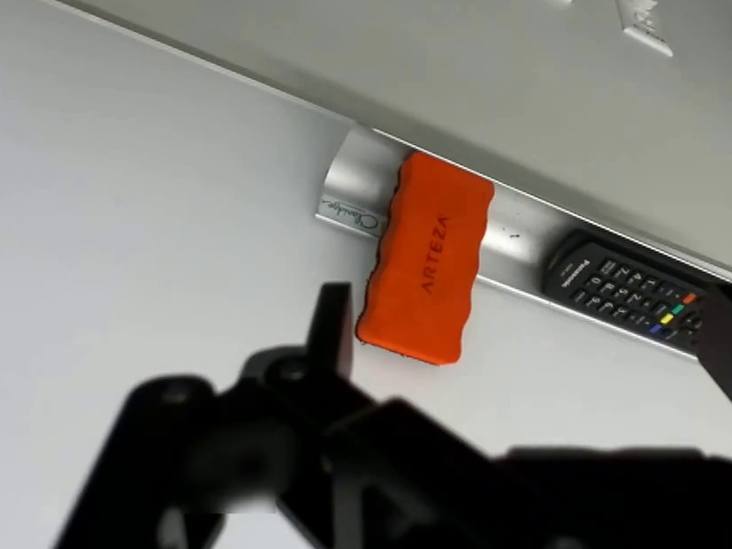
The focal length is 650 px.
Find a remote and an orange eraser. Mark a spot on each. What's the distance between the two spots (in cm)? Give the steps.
Remote: at (635, 289), depth: about 41.1 cm
Orange eraser: at (419, 289), depth: about 34.1 cm
Gap across the image: about 13.8 cm
Depth gap = 41.1 - 34.1 = 7.0 cm
Straight-line distance = sqrt(gap across the image^2 + depth gap^2) = sqrt(13.8^2 + 7.0^2) = 15.5 cm
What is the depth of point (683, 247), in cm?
54.7
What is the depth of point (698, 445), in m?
0.450
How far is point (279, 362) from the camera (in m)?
0.116
